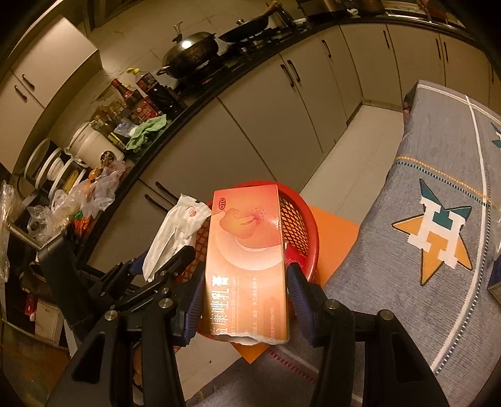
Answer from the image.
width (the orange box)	4.7 centimetres
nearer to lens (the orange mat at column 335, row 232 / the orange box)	the orange box
